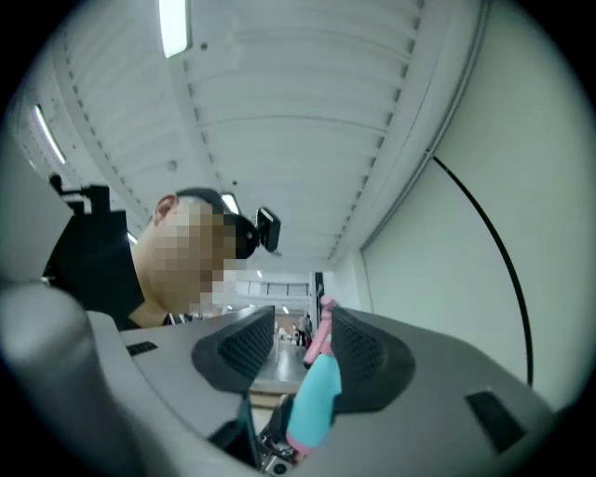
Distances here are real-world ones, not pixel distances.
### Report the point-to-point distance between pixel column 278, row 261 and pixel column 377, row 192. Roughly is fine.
2.7m

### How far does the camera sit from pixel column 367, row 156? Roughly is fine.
1.3m

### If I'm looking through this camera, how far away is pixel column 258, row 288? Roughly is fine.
5.9m

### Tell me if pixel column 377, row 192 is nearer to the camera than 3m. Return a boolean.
True

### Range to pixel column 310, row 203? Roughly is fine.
2.0m

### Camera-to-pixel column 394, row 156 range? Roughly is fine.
1.1m

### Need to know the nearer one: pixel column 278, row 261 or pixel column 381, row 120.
Pixel column 381, row 120

